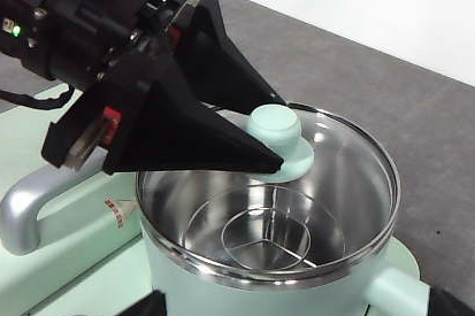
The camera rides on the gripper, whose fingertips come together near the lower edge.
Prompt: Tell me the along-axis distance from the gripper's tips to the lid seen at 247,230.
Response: Roughly 22.0 cm

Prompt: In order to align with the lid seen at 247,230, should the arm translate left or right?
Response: Left

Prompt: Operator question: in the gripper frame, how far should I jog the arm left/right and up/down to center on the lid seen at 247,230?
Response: Left: 3.4 cm; down: 9.0 cm

